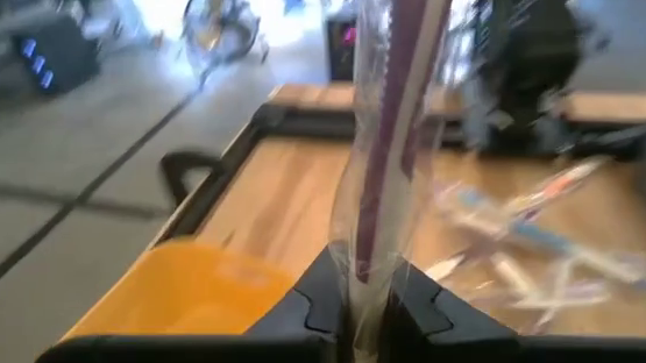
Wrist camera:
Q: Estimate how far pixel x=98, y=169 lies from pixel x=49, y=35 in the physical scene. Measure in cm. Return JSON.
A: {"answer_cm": 154.5}
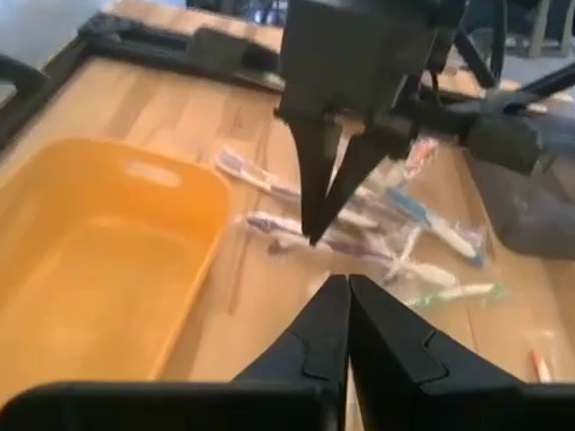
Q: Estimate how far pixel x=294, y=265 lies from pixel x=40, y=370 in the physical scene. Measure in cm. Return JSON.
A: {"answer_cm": 19.9}
